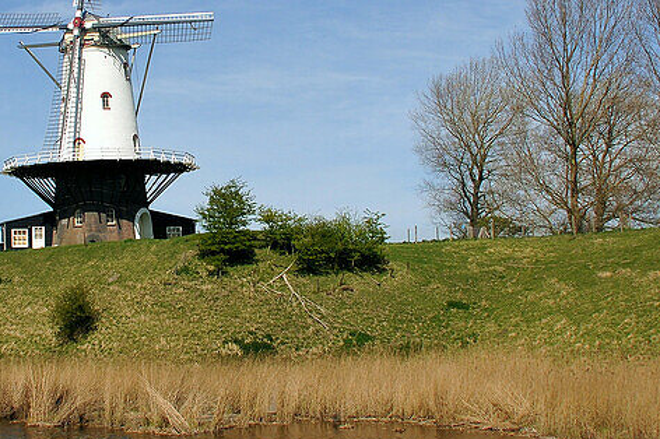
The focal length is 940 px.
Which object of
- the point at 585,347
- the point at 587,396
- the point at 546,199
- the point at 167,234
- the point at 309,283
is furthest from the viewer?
the point at 167,234

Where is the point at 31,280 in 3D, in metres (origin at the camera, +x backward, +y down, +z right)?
(-35.84, 2.41, -11.66)

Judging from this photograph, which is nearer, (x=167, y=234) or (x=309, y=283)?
(x=309, y=283)

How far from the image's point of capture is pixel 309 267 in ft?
108

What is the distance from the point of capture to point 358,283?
32213 mm

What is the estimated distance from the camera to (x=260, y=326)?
29402 mm

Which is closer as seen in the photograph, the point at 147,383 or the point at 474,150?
the point at 147,383

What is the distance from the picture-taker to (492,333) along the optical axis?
94.7ft

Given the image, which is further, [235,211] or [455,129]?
[455,129]

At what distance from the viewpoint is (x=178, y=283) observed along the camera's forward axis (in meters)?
32.7

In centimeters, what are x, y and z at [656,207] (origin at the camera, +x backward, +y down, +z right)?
(-4073, -59, 1310)

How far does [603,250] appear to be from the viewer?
3307 centimetres

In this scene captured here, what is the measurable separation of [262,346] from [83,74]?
2066 cm

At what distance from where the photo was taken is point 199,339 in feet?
95.3

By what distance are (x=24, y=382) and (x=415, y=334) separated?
12469mm

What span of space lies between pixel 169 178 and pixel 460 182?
14.3 meters

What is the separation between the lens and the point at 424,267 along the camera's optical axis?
34.1 metres

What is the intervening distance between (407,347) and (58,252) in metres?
16.8

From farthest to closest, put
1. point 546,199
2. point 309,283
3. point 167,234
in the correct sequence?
1. point 167,234
2. point 546,199
3. point 309,283

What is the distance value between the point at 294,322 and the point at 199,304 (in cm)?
349

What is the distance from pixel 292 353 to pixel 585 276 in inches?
382

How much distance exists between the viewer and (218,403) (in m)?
20.0

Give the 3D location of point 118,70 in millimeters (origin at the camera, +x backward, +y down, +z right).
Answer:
(-44183, -7175, -10230)
